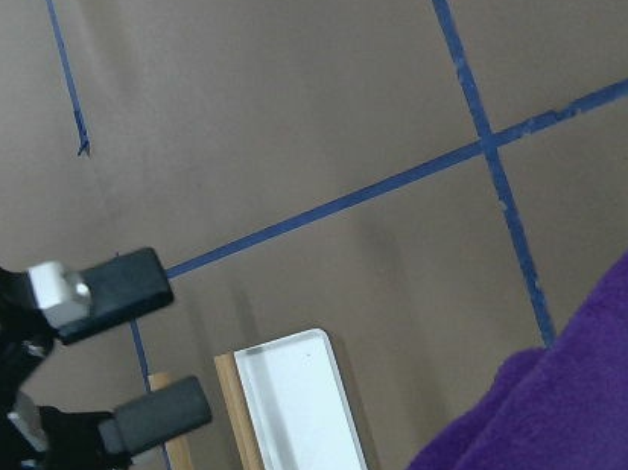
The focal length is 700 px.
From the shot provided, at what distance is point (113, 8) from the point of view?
0.708 metres

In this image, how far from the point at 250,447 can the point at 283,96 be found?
0.947ft

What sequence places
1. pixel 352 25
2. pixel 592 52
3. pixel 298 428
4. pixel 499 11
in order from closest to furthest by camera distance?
pixel 592 52
pixel 499 11
pixel 352 25
pixel 298 428

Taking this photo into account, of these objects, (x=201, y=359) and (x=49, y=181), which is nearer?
(x=201, y=359)

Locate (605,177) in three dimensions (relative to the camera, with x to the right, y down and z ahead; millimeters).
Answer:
(188, -37, 462)

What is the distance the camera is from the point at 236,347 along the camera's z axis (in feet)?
2.114

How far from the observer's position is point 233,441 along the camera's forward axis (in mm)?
650

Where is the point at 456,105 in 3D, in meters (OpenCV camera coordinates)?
(0.103, -0.093, 0.515)

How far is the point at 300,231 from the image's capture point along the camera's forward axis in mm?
597

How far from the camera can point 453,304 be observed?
523 millimetres

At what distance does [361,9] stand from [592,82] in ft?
0.607

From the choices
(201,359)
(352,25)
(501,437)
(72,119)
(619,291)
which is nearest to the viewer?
(501,437)

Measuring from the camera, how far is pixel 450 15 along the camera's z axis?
1.688 ft

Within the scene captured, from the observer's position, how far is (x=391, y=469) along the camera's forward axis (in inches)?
22.00

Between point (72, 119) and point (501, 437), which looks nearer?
point (501, 437)

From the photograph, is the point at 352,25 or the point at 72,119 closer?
the point at 352,25

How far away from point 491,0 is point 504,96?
66 millimetres

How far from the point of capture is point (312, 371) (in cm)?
59.4

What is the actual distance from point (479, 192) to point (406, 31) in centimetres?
13.3

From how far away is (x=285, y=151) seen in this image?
0.601 metres

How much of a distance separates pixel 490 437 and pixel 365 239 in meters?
0.348

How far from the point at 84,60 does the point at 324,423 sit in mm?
449

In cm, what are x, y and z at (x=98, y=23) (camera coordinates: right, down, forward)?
(-22.1, -21.6, 72.2)
